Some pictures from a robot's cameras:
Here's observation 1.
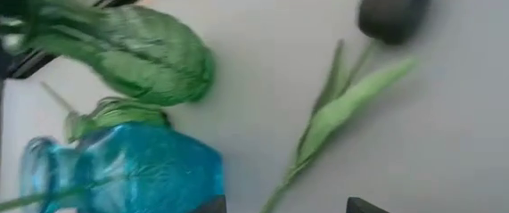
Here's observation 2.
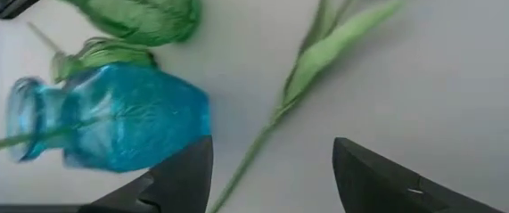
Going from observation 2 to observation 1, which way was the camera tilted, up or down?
up
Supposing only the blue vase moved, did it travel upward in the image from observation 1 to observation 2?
yes
